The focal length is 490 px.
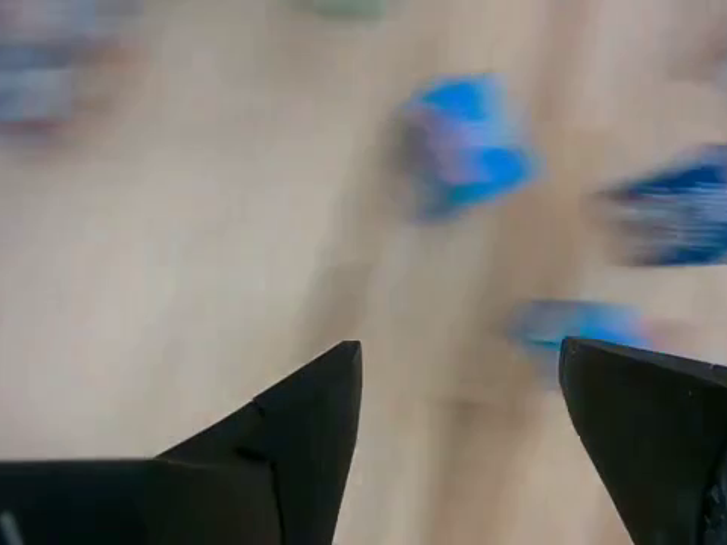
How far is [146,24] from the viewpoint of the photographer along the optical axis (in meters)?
0.333

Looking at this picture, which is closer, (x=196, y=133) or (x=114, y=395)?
(x=114, y=395)

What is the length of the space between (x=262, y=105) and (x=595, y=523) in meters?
0.446

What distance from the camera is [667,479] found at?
0.065m

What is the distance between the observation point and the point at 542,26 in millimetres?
420

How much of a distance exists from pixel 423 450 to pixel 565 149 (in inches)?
11.29

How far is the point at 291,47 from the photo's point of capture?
0.392 metres

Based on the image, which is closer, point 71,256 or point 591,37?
point 71,256

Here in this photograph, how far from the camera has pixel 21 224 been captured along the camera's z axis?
0.984 feet

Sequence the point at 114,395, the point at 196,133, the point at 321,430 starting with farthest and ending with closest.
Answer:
the point at 196,133 > the point at 114,395 > the point at 321,430

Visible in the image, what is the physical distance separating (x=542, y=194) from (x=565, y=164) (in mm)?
36

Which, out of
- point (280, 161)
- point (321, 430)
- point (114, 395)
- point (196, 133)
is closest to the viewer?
point (321, 430)

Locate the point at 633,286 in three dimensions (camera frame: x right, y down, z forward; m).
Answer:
(0.244, 0.013, 0.419)

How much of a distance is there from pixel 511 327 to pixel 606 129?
0.200m

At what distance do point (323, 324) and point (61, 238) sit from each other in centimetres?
18.0

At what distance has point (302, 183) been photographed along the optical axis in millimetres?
392

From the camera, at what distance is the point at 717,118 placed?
0.432 meters

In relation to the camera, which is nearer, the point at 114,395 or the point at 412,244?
the point at 114,395

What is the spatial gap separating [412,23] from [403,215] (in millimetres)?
163

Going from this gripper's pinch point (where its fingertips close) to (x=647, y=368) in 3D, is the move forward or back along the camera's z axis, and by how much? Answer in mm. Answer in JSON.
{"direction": "back", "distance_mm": 33}

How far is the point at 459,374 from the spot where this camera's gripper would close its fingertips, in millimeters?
307

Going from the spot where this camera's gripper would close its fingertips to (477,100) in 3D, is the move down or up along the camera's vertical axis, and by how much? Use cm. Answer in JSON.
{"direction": "up", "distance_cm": 12.2}

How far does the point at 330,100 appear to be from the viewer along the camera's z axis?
0.397m

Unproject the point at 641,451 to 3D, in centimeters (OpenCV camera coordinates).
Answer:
(4.3, 2.8, 7.1)

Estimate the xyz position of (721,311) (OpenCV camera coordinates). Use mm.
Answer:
(338, 36, 427)

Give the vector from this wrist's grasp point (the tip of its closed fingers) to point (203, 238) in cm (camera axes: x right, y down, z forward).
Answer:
(-12.2, -4.1, 21.5)

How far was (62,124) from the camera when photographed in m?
0.311
